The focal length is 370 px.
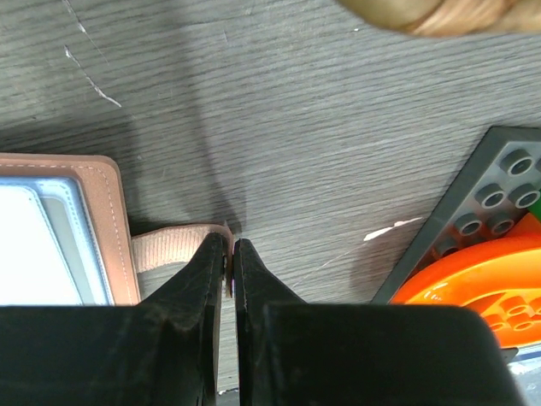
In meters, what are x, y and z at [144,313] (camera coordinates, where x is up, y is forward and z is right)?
(-0.011, 0.035, -0.012)

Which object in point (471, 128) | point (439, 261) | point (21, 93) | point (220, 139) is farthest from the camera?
point (439, 261)

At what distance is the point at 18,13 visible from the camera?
0.271ft

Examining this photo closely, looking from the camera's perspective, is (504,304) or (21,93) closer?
(21,93)

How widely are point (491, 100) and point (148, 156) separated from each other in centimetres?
11.8

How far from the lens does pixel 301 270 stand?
0.182m

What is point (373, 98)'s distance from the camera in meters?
0.122

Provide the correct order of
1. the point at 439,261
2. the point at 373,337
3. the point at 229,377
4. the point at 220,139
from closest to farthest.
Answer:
the point at 373,337
the point at 220,139
the point at 439,261
the point at 229,377

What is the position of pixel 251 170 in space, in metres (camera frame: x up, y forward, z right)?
(0.012, 0.132, -0.007)

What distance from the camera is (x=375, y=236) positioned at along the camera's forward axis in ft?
0.572

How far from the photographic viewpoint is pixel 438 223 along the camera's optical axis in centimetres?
16.7

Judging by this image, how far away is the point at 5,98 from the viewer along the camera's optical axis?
0.312 feet

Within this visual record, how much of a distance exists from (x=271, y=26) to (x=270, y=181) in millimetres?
55

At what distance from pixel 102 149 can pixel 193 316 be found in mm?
70

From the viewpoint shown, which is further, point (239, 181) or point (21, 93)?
point (239, 181)

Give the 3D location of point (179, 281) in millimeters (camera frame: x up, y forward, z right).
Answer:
(-20, 94, -24)

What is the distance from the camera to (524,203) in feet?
0.516

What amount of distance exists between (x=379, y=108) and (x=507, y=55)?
0.136 feet

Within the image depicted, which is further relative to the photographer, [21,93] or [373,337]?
[21,93]

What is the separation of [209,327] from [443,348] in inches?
2.11

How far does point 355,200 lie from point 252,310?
91mm

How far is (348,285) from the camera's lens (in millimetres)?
200

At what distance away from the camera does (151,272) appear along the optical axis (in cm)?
15.8
